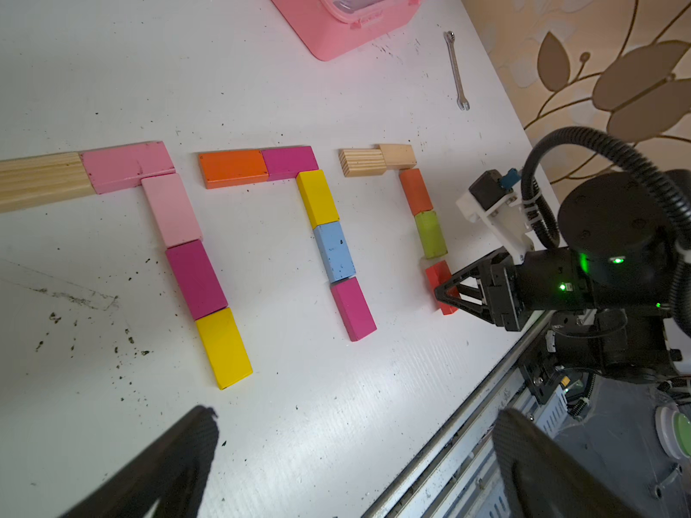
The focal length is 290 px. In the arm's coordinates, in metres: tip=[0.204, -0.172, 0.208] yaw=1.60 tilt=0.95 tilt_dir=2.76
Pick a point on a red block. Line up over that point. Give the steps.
Red block: at (437, 274)
Where the gripper would land: (250, 394)
Error right in the image ≈ 0.224 m
Error up in the image ≈ 0.134 m
Image right, in the arm's axes = (cos(yaw), sin(yaw)) = (cos(1.60), sin(1.60)) = (-0.029, 1.000)
Image up, in the arm's axes = (-sin(yaw), cos(yaw)) = (-1.000, -0.029)
Move = error right × image right + error up × image up = 0.224 × (-0.029, 1.000) + 0.134 × (-1.000, -0.029) = (-0.140, 0.220) m
New position = tip + move = (0.204, -0.172) + (-0.140, 0.220) = (0.064, 0.048) m
Distance to move = √((-0.140)² + 0.220²) = 0.261 m
Already lined up (within 0.02 m)? 0.261 ≥ 0.02, so no
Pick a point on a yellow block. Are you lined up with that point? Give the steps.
Yellow block: at (216, 326)
Where the gripper would land: (250, 394)
Error right in the image ≈ -0.037 m
Error up in the image ≈ 0.050 m
Image right, in the arm's axes = (cos(yaw), sin(yaw)) = (cos(1.60), sin(1.60)) = (-0.029, 1.000)
Image up, in the arm's axes = (-sin(yaw), cos(yaw)) = (-1.000, -0.029)
Move = error right × image right + error up × image up = -0.037 × (-0.029, 1.000) + 0.050 × (-1.000, -0.029) = (-0.049, -0.038) m
New position = tip + move = (0.204, -0.172) + (-0.049, -0.038) = (0.155, -0.210) m
Distance to move = √((-0.049)² + (-0.038)²) = 0.062 m
Lined up (within 0.02 m)? 0.062 ≥ 0.02, so no
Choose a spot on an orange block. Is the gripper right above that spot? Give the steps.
Orange block: at (230, 168)
Where the gripper would land: (250, 394)
Error right in the image ≈ -0.046 m
Error up in the image ≈ 0.193 m
Image right, in the arm's axes = (cos(yaw), sin(yaw)) = (cos(1.60), sin(1.60)) = (-0.029, 1.000)
Image up, in the arm's axes = (-sin(yaw), cos(yaw)) = (-1.000, -0.029)
Move = error right × image right + error up × image up = -0.046 × (-0.029, 1.000) + 0.193 × (-1.000, -0.029) = (-0.192, -0.052) m
New position = tip + move = (0.204, -0.172) + (-0.192, -0.052) = (0.012, -0.224) m
Distance to move = √((-0.192)² + (-0.052)²) = 0.199 m
Lined up (within 0.02 m)? 0.199 ≥ 0.02, so no
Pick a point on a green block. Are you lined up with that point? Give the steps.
Green block: at (429, 227)
Where the gripper would land: (250, 394)
Error right in the image ≈ 0.208 m
Error up in the image ≈ 0.191 m
Image right, in the arm's axes = (cos(yaw), sin(yaw)) = (cos(1.60), sin(1.60)) = (-0.029, 1.000)
Image up, in the arm's axes = (-sin(yaw), cos(yaw)) = (-1.000, -0.029)
Move = error right × image right + error up × image up = 0.208 × (-0.029, 1.000) + 0.191 × (-1.000, -0.029) = (-0.197, 0.202) m
New position = tip + move = (0.204, -0.172) + (-0.197, 0.202) = (0.007, 0.030) m
Distance to move = √((-0.197)² + 0.202²) = 0.282 m
Lined up (within 0.02 m)? 0.282 ≥ 0.02, so no
